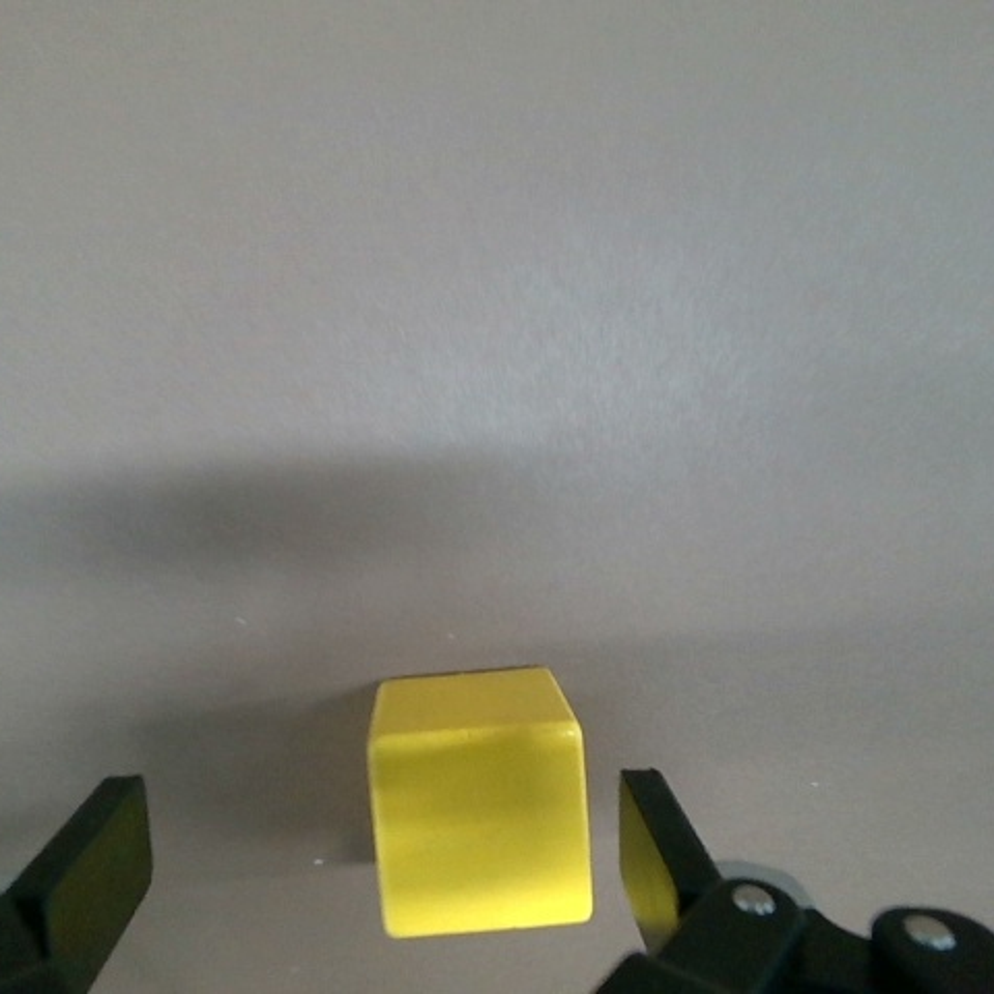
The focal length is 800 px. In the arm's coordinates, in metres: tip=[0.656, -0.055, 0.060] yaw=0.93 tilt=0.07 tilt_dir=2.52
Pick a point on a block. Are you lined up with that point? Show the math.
Block: at (475, 802)
Where the gripper would land: (390, 758)
Gap right in the picture: about 0.019 m
Gap up in the picture: about -0.011 m
Picture right, in the arm's axes = (cos(yaw), sin(yaw)) = (cos(0.93), sin(0.93)) = (0.598, 0.802)
Picture up, in the arm's axes = (-sin(yaw), cos(yaw)) = (-0.802, 0.598)
Move = gap right * picture right + gap up * picture up = 0.019 * (0.598, 0.802) + (-0.011) * (-0.802, 0.598) = (0.020, 0.009) m
Goal = tip + move = (0.656, -0.055) + (0.020, 0.009) = (0.676, -0.046) m
Length of the move = sqrt(0.020^2 + 0.009^2) = 0.022 m
Lined up (within 0.02 m)? 0.022 >= 0.02, so no
